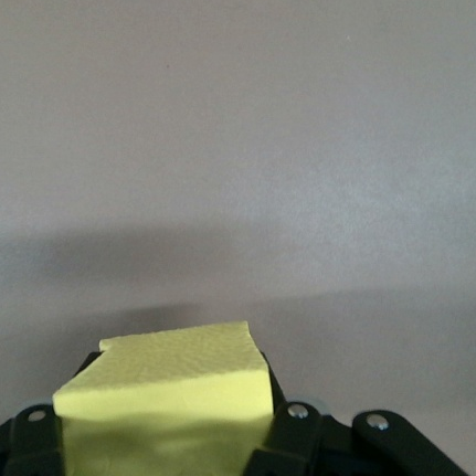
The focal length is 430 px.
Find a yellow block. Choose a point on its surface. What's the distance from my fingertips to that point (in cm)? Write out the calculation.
Where the fingertips would meet: at (177, 368), depth ≈ 16.4 cm
Yellow block: at (175, 403), depth ≈ 11.8 cm
Forward = object depth - fingertip depth = 11.8 - 16.4 = -4.6 cm
Right of the fingertips ≈ 0.2 cm
Down from the fingertips ≈ -0.7 cm
Total distance = sqrt(forward^2 + right^2 + down^2) = sqrt((-4.6)^2 + 0.2^2 + (-0.7)^2) = 4.7 cm
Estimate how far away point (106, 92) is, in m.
0.259
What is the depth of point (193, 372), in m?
0.123
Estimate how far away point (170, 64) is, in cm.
25.7
